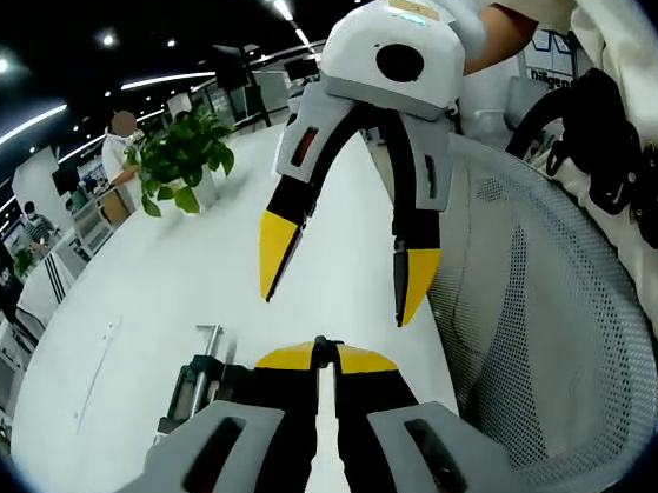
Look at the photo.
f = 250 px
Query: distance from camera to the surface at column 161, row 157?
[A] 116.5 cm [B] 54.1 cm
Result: B
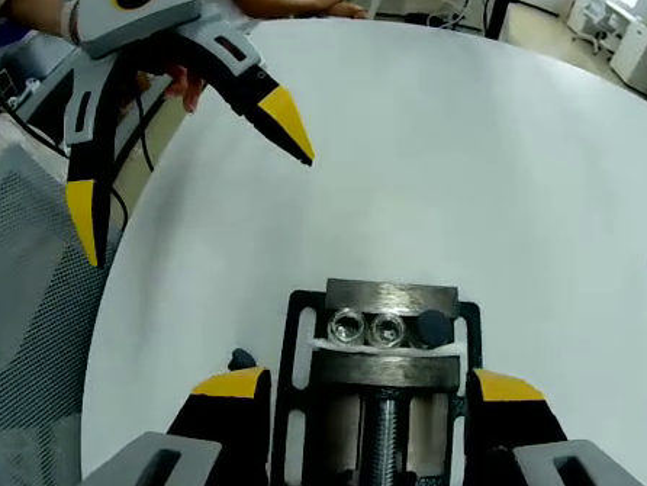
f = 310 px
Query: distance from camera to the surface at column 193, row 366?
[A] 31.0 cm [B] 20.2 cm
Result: B
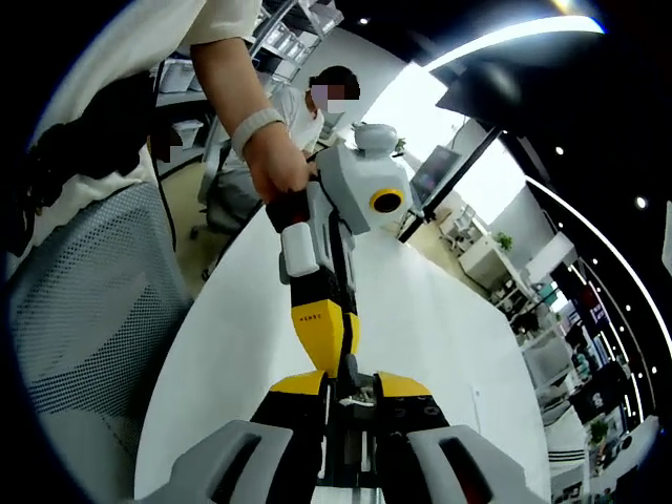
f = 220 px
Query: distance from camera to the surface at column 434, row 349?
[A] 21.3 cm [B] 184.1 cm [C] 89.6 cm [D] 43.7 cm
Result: D
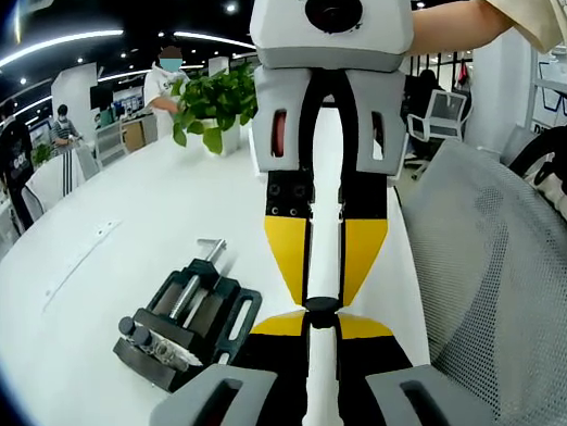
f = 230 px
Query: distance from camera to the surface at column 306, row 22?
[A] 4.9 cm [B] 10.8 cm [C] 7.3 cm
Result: C
